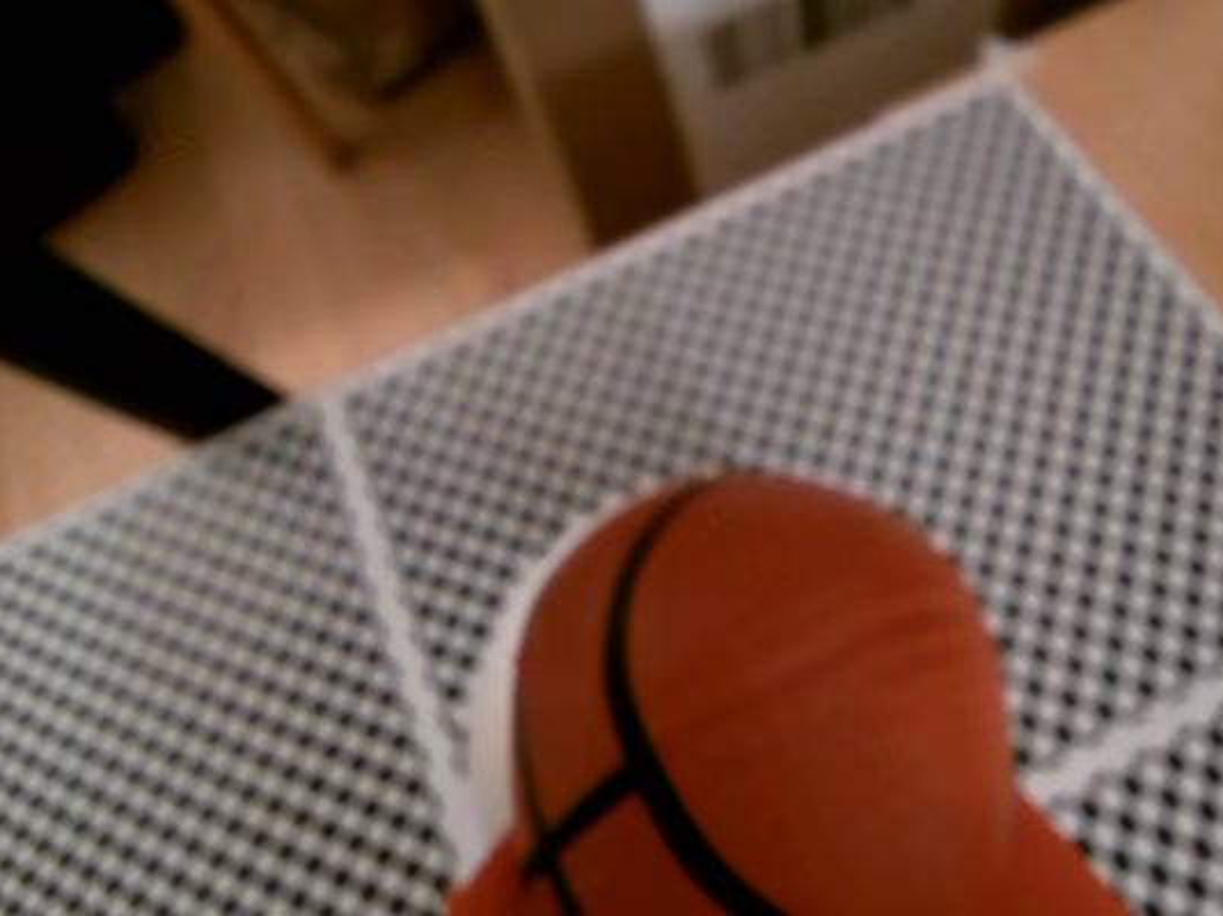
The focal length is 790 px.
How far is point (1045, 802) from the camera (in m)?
0.205
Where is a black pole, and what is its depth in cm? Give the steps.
Location: (62, 326)
Endpoints: (90, 397), (144, 311)
Size in pixels = √((144 - 90)² + (397 - 311)²) = 102 px
Physical size ≈ 2.8 cm
Distance from the camera = focal length · physical size / size in pixels = 790 · 2.8 / 102 = 21.7 cm
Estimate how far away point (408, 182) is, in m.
0.835
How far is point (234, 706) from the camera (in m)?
0.233
